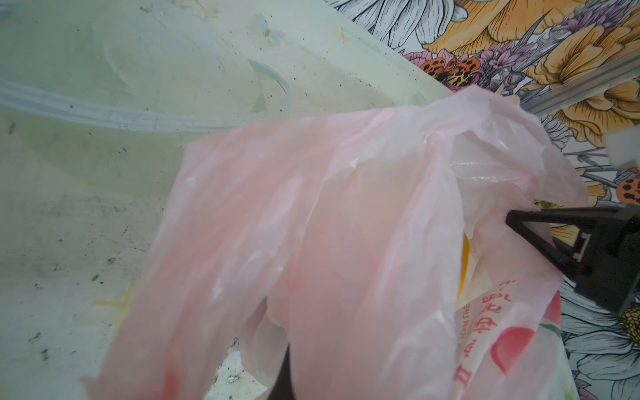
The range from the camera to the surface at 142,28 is 21.2 centimetres.
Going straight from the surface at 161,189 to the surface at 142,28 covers 15.1 centimetres.
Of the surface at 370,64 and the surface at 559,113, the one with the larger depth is the surface at 559,113.
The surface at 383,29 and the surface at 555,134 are 56.4 centimetres apart.
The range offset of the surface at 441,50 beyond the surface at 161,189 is 29.4 centimetres.
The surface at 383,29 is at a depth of 43.5 centimetres.
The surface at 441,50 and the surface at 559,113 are 41.6 centimetres apart.
